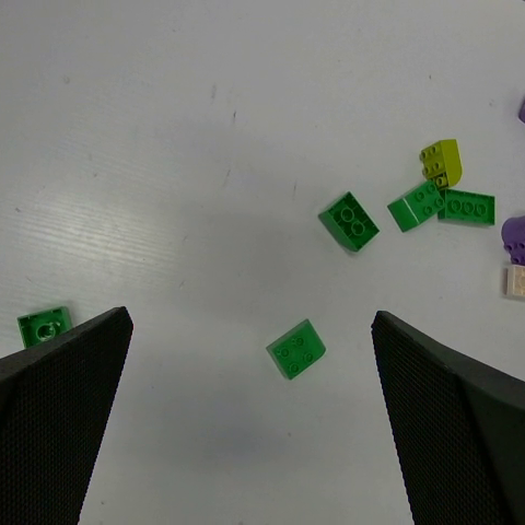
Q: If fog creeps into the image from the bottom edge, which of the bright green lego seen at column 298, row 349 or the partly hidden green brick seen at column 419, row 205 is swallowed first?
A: the bright green lego
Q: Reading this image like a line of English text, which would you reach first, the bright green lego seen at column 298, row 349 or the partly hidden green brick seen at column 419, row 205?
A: the bright green lego
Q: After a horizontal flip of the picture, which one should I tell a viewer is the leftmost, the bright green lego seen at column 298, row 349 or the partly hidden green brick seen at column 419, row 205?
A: the partly hidden green brick
